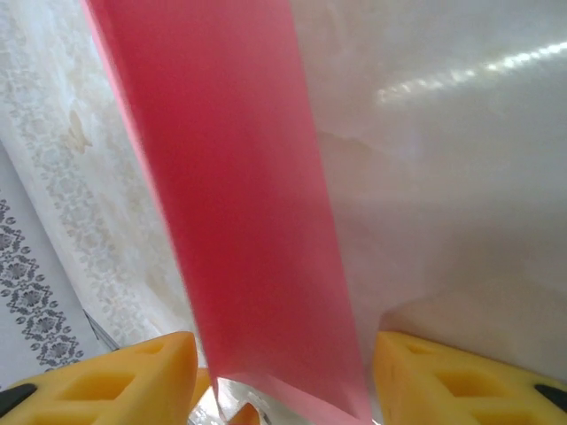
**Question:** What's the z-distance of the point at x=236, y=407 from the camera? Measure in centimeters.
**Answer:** 21.0 centimeters

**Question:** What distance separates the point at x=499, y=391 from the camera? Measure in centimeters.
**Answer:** 6.3 centimeters

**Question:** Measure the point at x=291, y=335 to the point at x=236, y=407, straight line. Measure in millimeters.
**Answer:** 113 millimeters

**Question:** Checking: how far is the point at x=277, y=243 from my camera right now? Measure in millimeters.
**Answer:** 113 millimeters

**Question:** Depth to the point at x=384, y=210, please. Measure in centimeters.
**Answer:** 7.9 centimeters

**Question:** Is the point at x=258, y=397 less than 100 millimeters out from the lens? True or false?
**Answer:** false

